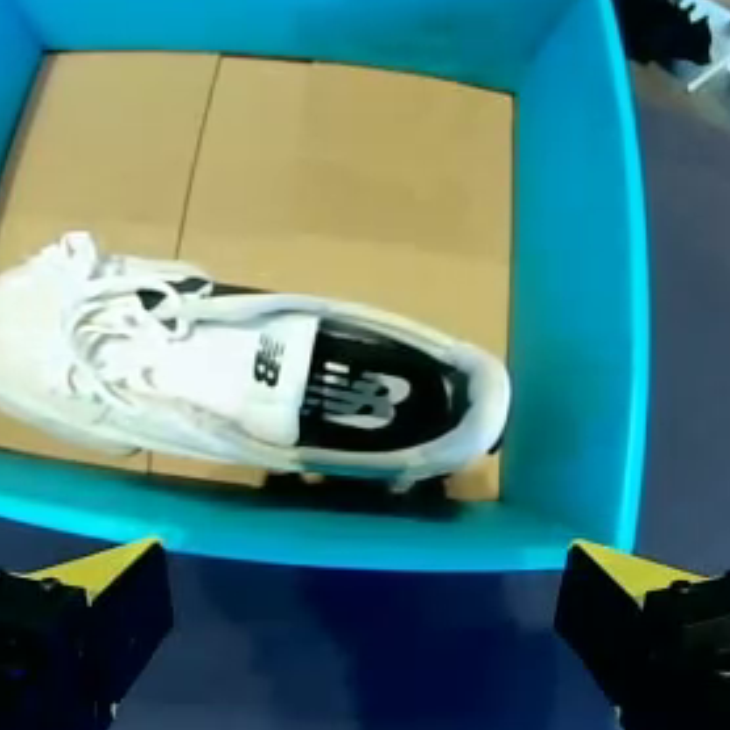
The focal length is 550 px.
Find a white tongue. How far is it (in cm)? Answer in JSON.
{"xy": [235, 371], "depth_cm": 21.7}
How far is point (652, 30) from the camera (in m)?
1.28
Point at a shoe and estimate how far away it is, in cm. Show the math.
Pixel: (116, 353)
Opposite edges: (211, 457), (253, 292)
Apparent size = √((253 - 211)² + (457 - 292)²) = 170 px
Actual size ≈ 7.0 cm
Depth = focal length × actual size / apparent size = 550 × 7.0 / 170 = 22.6 cm
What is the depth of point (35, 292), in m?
0.24
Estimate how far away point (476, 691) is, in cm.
30.8
